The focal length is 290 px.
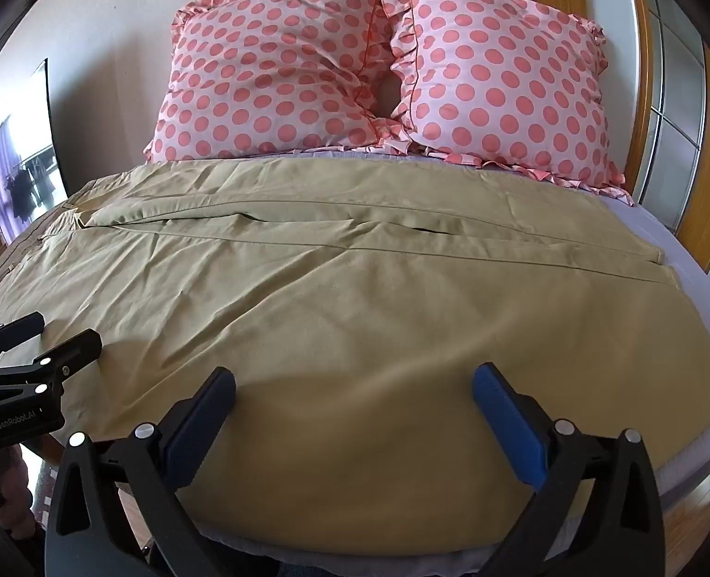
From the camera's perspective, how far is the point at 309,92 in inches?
14.43

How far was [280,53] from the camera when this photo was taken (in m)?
0.35

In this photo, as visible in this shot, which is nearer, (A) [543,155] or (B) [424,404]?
(B) [424,404]

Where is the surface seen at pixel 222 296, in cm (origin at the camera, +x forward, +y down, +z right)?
(15.3, 0.5, -7.6)

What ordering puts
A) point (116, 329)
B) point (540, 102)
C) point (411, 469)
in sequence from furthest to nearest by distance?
point (540, 102) > point (116, 329) > point (411, 469)

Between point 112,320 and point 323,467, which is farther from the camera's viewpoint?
point 112,320

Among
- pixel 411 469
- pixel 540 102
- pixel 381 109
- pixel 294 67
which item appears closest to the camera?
pixel 411 469

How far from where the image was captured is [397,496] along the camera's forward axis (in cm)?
7.8

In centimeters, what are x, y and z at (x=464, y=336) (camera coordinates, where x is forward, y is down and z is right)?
(12.9, 2.3, 5.3)

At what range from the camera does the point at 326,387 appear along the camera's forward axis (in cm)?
11.2

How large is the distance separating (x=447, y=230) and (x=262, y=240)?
0.13m

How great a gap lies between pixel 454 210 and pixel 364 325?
14.1 cm

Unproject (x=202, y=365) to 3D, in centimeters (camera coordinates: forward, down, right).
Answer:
(11.8, 3.6, -7.2)

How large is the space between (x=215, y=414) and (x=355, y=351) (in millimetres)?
66

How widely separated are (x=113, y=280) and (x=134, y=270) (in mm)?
22

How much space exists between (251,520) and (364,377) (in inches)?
2.91

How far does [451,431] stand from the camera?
0.10m

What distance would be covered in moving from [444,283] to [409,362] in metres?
0.06

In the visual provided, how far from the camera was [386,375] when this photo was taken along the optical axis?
0.12m

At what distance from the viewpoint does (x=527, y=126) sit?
29.7 cm

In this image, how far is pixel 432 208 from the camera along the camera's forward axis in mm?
216

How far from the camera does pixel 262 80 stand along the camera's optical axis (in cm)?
35.0

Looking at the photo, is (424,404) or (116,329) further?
(116,329)
